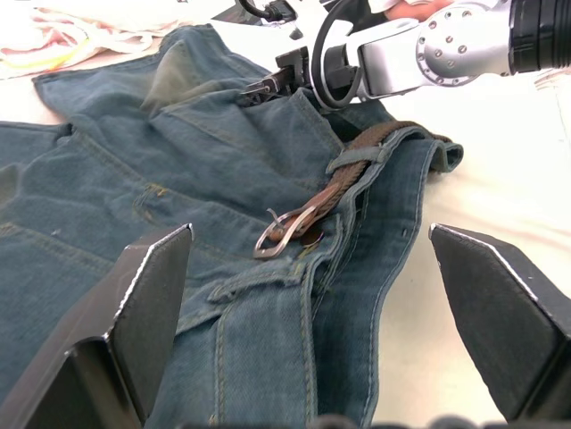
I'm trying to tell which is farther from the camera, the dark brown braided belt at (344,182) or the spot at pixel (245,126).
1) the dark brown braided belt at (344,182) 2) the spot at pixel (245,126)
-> 2)
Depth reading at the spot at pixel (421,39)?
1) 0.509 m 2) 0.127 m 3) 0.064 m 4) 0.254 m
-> 4)
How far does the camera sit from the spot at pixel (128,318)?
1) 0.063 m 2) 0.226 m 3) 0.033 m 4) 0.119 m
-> 1)
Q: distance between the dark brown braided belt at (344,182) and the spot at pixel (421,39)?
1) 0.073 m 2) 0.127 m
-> 2)
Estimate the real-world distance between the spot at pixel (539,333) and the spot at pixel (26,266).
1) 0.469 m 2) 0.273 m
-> 2)
